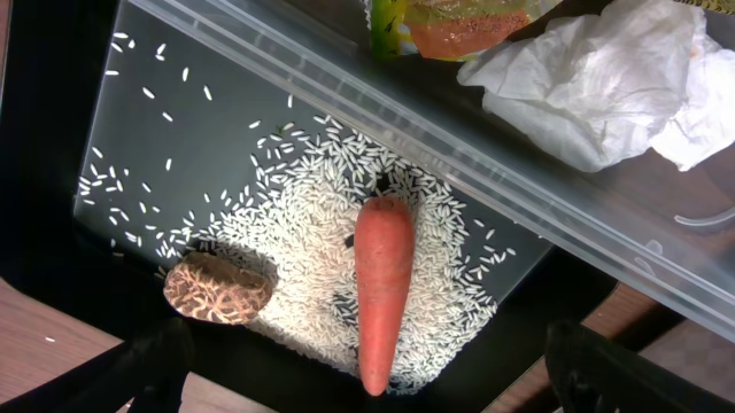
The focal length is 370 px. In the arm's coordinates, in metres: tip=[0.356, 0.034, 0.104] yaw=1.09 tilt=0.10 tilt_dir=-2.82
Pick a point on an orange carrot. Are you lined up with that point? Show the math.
Orange carrot: at (384, 228)
Going straight down, the gripper lands at: (382, 208)
Gap right in the picture ≈ 0.001 m
Gap up in the picture ≈ -0.008 m
Picture right, in the arm's axes = (cos(yaw), sin(yaw)) = (cos(1.09), sin(1.09)) = (0.462, 0.887)
Picture up, in the arm's axes = (-sin(yaw), cos(yaw)) = (-0.887, 0.462)
Move = gap right * picture right + gap up * picture up = 0.001 * (0.462, 0.887) + (-0.008) * (-0.887, 0.462) = (0.008, -0.003) m
Target = tip + move = (0.356, 0.034) + (0.008, -0.003) = (0.364, 0.031) m
Distance to move = sqrt(0.008^2 + (-0.003)^2) = 0.009 m
Lined up (within 0.02 m)? 0.009 < 0.02, so yes
